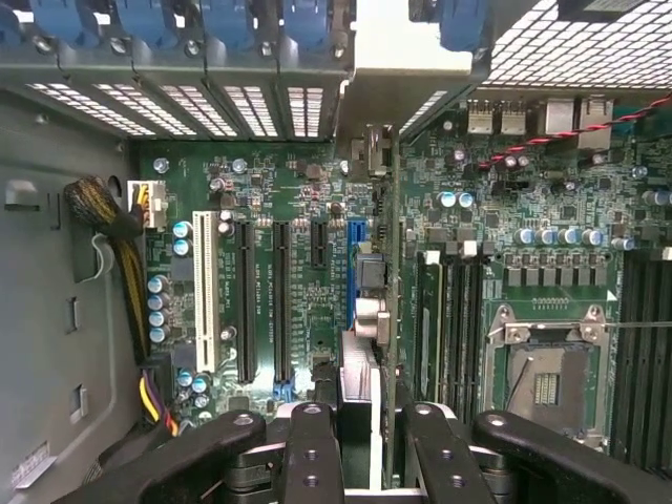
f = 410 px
nearest pick (the point at x=504, y=260, the point at x=114, y=338)	The point at x=114, y=338
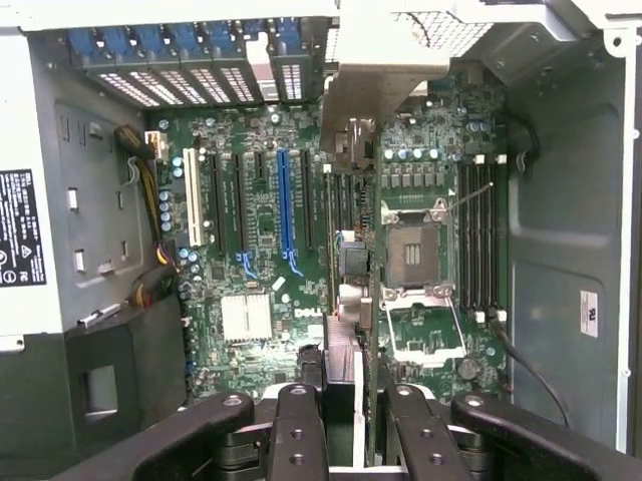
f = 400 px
nearest pick (the motherboard at x=251, y=231, the point at x=306, y=36)	The point at x=306, y=36
